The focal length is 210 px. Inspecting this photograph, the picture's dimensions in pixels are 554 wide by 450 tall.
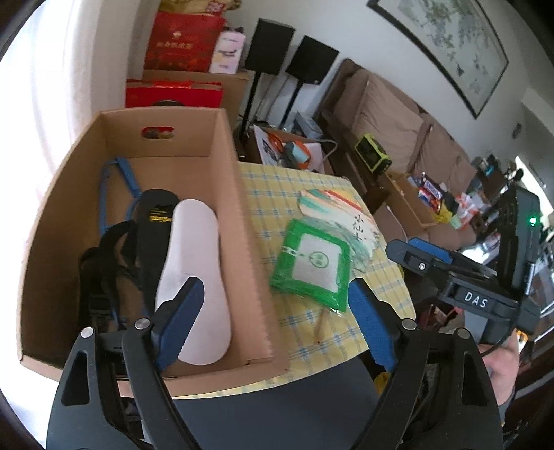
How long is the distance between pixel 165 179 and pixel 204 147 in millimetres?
99

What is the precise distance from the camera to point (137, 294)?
21.0 cm

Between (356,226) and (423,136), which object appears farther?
(423,136)

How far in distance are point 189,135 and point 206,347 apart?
1.120 ft

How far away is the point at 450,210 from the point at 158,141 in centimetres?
170.1

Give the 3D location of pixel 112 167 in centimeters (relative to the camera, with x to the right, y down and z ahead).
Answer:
(-30.1, -10.2, 29.9)

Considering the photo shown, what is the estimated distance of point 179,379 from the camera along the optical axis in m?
0.100

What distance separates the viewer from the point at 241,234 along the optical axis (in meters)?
0.190

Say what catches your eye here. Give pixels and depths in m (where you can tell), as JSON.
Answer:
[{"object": "white insole", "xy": [194, 242], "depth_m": 0.258}, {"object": "brown sofa", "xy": [398, 114], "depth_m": 0.919}, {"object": "blue hanger", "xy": [114, 194]}, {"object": "black insole", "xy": [154, 235], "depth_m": 0.228}, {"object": "cardboard box", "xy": [242, 242], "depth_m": 0.187}]

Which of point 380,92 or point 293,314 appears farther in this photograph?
point 380,92

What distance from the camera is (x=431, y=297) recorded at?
1282mm

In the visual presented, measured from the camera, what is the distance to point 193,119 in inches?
12.69

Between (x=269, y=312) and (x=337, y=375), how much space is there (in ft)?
0.627

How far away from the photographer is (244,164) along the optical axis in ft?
1.413

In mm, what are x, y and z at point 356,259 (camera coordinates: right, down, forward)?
(151, 69, 374)

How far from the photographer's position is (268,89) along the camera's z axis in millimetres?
971

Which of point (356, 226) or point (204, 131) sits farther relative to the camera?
point (356, 226)

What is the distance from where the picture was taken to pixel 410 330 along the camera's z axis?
2.53 inches
